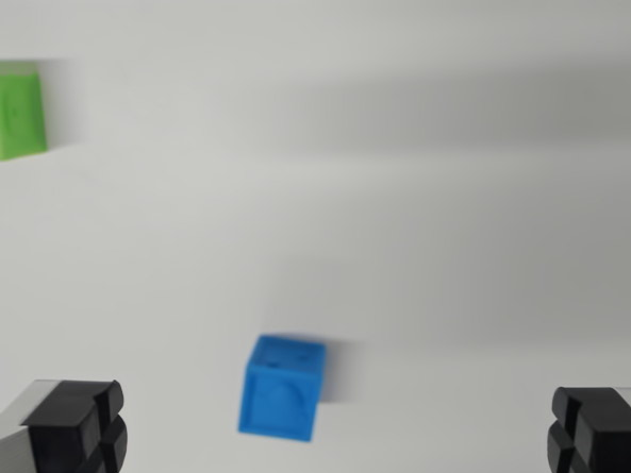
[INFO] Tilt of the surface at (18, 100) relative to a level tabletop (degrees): 89
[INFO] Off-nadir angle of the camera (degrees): 14
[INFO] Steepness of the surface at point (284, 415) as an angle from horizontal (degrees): 3
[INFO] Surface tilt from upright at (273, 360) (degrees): 0
